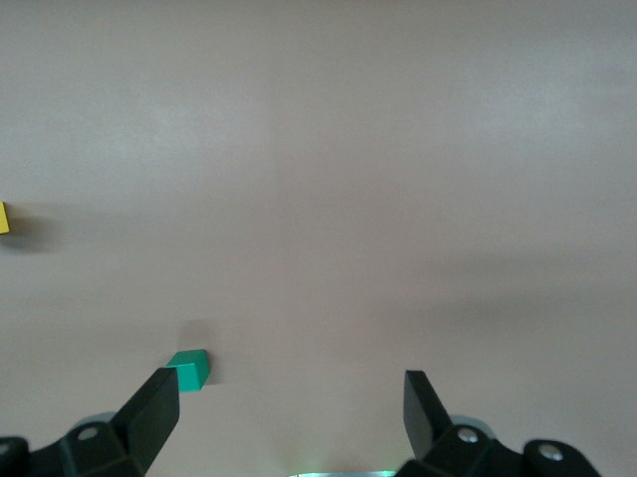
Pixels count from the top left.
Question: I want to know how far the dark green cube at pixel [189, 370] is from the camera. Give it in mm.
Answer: 604 mm

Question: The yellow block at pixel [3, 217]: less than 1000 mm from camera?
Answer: Yes

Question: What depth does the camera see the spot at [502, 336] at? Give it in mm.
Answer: 635 mm

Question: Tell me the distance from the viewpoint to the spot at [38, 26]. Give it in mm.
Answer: 563 mm

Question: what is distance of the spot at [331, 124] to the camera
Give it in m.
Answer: 0.581 m

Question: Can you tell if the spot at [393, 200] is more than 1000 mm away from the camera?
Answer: No

